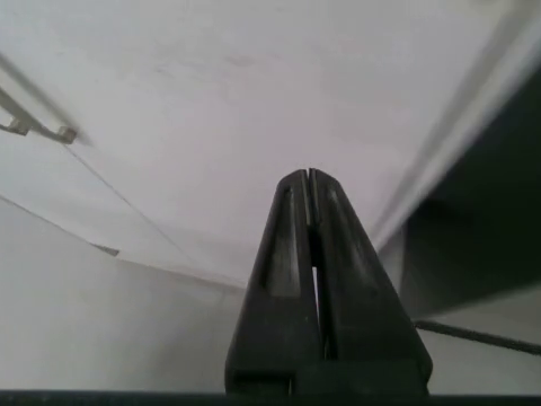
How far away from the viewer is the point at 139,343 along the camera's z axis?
2.906 ft

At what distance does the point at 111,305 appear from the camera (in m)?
0.92

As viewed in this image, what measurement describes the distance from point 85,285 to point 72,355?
0.544 ft

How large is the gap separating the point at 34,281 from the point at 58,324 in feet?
0.45

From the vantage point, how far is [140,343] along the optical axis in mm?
885

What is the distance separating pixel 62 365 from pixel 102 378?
0.10 metres

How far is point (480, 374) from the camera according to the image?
0.80 metres

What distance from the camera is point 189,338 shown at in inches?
34.58

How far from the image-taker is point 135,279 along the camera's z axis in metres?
0.93

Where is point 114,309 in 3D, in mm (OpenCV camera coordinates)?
(-387, 264, 915)

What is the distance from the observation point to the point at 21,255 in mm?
990

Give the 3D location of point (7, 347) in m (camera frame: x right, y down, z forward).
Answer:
(-0.649, 0.358, 0.915)

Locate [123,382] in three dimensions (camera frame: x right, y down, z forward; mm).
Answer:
(-346, 424, 868)

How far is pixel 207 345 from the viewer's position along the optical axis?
0.87 m

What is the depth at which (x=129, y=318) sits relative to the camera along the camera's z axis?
90.5cm
